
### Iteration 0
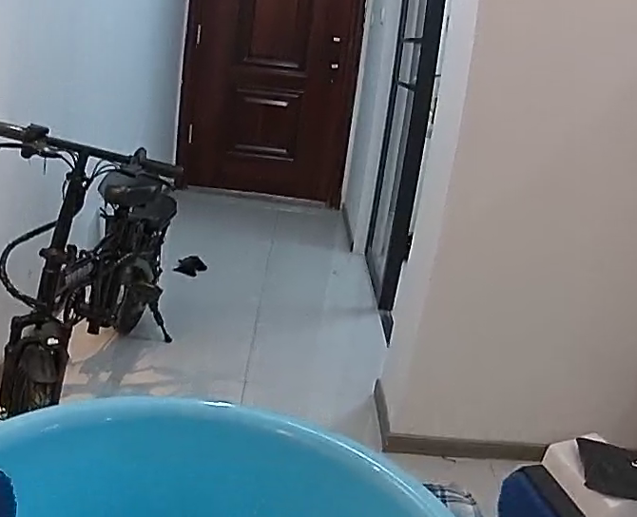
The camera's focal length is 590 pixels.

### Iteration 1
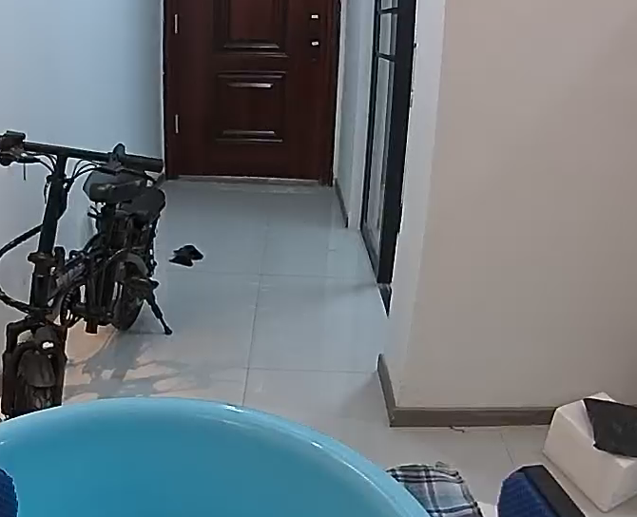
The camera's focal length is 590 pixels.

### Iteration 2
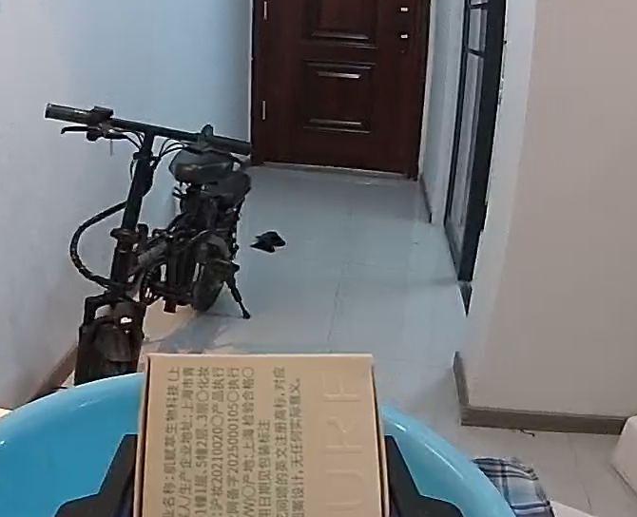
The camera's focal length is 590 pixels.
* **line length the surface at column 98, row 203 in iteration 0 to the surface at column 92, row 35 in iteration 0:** 0.71 m
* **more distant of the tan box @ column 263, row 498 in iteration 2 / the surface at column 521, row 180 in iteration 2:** The surface at column 521, row 180 in iteration 2
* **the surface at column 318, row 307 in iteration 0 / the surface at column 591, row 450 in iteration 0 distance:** 1.41 m
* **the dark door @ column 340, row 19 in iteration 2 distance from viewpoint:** 3.64 m
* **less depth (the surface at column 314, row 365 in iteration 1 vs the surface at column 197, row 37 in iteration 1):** The surface at column 314, row 365 in iteration 1
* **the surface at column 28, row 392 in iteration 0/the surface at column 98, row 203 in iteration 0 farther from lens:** The surface at column 98, row 203 in iteration 0
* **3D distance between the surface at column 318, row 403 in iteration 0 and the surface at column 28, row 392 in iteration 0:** 0.97 m
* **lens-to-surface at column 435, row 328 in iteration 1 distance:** 1.57 m
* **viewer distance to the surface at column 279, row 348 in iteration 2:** 1.99 m
